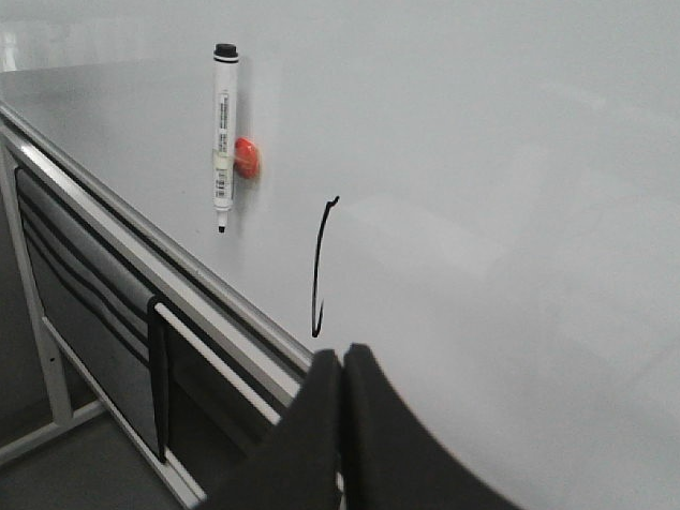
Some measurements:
[INFO] pixel 90,424 range from camera: 123.8 cm
[INFO] farther item, pixel 57,445 vs pixel 73,239: pixel 57,445
[INFO] pixel 90,424 → pixel 395,267 length: 117.5 cm
[INFO] est. distance pixel 86,475 to pixel 73,239: 69.3 cm
